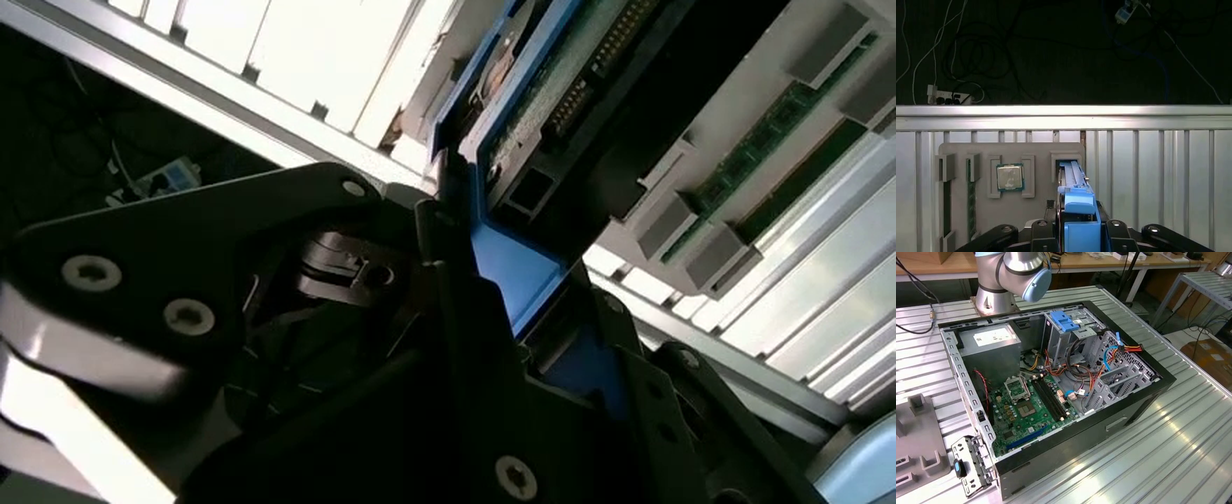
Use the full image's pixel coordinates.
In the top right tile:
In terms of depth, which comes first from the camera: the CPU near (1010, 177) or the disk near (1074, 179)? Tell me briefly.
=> I'd say the disk.
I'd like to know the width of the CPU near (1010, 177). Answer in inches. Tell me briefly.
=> It's about 1.4 in across.
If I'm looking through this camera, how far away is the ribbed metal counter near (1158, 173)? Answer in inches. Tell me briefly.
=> 12.3 in or so.
